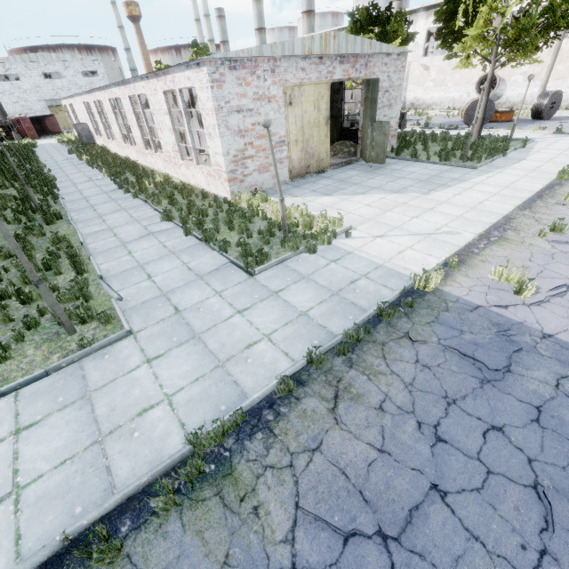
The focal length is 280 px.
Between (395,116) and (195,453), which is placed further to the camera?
(395,116)

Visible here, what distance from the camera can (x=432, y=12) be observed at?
3106cm

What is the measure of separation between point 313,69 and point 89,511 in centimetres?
1590

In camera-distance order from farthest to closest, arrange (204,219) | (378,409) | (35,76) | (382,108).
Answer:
(35,76) → (382,108) → (204,219) → (378,409)

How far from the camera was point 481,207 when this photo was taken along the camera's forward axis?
9922 mm

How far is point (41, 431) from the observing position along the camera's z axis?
4.33 m

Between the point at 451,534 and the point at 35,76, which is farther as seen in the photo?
the point at 35,76

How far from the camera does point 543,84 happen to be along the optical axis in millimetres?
23781

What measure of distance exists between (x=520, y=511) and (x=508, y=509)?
123 millimetres

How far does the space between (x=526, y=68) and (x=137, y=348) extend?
40.5 meters

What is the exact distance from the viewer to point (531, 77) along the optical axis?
15.8 meters

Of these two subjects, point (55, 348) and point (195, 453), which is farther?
point (55, 348)

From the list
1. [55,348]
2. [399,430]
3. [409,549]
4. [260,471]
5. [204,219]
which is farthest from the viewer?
[204,219]

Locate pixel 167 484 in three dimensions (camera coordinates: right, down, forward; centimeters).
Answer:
(-139, 238, 339)

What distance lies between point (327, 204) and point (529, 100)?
3172 cm

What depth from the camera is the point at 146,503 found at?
3453 millimetres

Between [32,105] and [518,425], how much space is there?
7843 centimetres

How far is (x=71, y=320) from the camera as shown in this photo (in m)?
6.46

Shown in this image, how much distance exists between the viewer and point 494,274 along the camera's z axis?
6.49m

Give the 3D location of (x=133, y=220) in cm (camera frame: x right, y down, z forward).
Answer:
(-612, -258, 1156)

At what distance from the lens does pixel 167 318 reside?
630cm

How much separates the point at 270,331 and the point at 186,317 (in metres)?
1.98

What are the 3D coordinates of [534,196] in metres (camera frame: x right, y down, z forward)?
(9.09, -3.18, 10.33)
